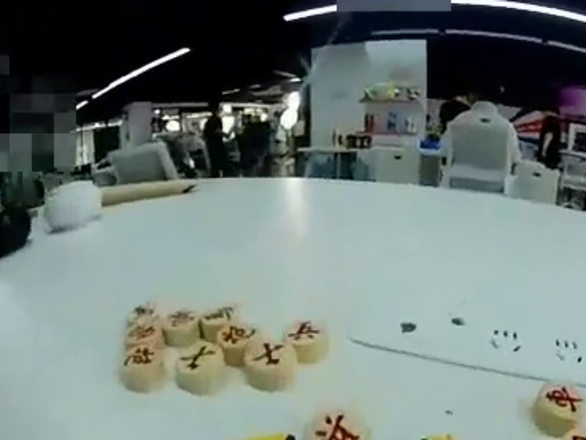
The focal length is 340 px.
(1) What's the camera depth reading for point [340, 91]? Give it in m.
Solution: around 4.57 metres
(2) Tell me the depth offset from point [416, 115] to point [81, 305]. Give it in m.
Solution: around -3.30 metres
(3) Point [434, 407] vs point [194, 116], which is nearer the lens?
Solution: point [434, 407]
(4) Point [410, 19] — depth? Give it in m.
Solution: around 4.06 metres
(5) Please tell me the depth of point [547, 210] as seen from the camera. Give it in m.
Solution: around 0.52 metres
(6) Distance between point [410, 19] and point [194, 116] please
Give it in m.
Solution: around 3.52 metres
